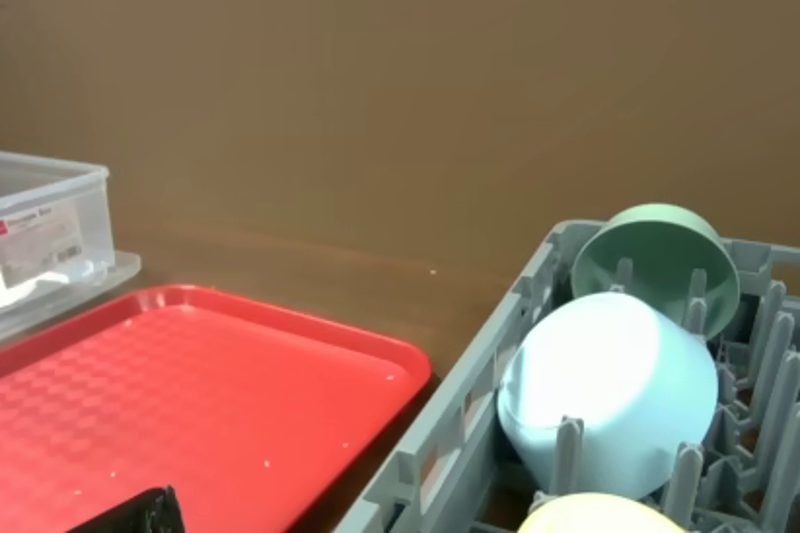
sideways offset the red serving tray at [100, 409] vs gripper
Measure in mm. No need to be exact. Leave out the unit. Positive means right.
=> -261
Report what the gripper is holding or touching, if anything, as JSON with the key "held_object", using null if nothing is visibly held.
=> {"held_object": null}
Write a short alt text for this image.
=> A red tray sits between a clear plastic storage box and a grey dish rack holding pastel-coloured bowls or cups.
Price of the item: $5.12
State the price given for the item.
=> $5.12
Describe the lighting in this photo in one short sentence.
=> Bright light from one area leaves strong highlights on some surfaces, while the background is dimmer.
